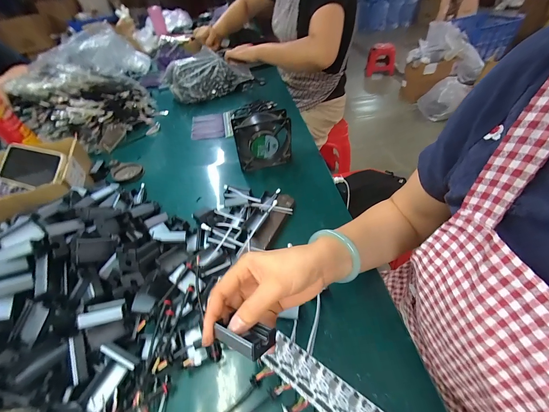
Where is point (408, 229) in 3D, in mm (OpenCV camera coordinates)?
(191, 34, 362)

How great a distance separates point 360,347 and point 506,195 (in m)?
0.236

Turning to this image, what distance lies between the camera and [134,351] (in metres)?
0.326

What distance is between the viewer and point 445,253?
0.230 m

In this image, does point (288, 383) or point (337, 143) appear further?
point (337, 143)

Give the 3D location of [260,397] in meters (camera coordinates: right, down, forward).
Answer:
(-0.015, 0.211, 0.279)

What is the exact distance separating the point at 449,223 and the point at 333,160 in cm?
149.6

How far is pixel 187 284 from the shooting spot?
379 mm

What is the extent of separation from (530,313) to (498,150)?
0.119 meters

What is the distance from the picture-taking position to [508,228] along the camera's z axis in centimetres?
18.7

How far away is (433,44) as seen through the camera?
2.036 metres

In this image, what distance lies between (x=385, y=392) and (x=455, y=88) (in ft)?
7.011

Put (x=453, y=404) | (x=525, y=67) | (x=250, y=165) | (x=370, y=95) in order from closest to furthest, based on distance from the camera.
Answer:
(x=525, y=67) → (x=453, y=404) → (x=250, y=165) → (x=370, y=95)

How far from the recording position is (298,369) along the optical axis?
12.04 inches

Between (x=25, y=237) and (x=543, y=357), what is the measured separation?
0.512m

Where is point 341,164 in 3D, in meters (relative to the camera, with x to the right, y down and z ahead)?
(0.361, -0.223, 1.367)

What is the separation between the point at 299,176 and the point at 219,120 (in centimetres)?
34.9

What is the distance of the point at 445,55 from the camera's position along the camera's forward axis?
1956mm

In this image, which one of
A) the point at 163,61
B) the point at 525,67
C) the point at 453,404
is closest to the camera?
the point at 525,67

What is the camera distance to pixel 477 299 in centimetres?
19.9

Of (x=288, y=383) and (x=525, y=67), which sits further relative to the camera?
(x=288, y=383)

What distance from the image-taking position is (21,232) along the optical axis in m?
0.315
